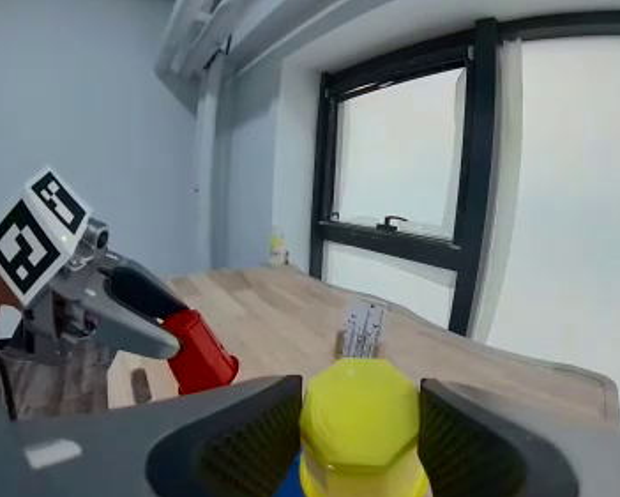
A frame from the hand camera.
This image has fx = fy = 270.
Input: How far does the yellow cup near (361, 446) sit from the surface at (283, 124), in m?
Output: 1.440 m
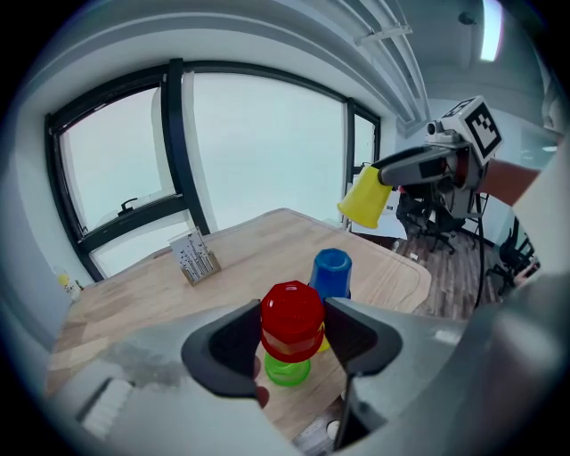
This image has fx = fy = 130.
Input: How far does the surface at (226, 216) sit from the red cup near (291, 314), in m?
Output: 1.002 m
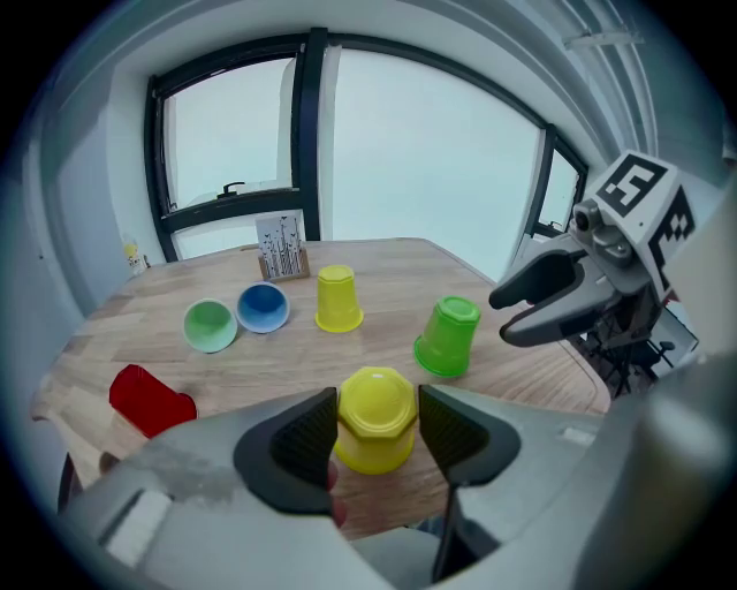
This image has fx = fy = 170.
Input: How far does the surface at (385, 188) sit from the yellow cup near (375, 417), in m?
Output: 1.022 m
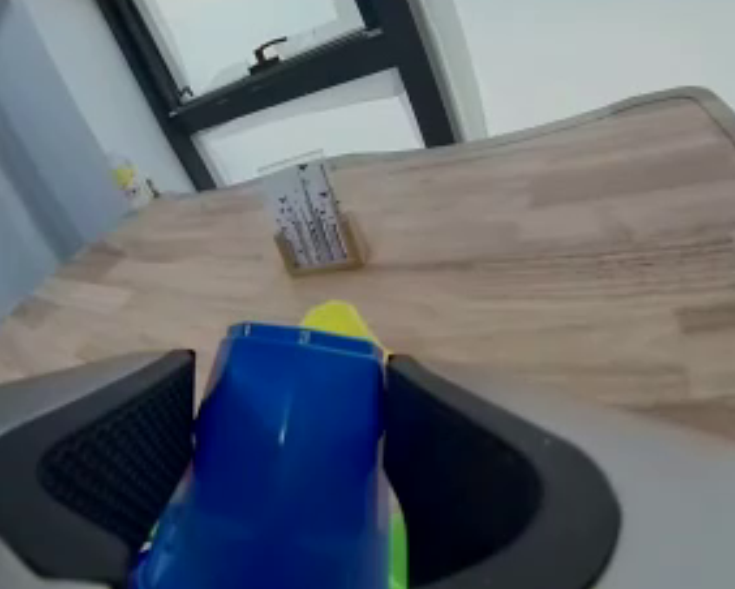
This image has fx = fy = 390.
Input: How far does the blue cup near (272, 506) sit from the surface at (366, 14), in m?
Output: 0.913 m
